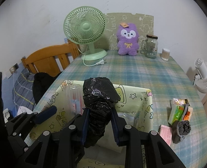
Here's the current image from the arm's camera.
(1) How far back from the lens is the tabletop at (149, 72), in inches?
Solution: 13.9 in
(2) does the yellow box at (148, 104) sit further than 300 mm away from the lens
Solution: No
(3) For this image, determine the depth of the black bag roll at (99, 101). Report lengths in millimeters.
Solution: 115 mm
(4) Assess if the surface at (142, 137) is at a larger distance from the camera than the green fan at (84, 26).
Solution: No
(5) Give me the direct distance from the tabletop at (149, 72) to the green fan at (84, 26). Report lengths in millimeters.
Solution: 368 mm
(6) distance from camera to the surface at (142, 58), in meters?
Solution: 0.467 m
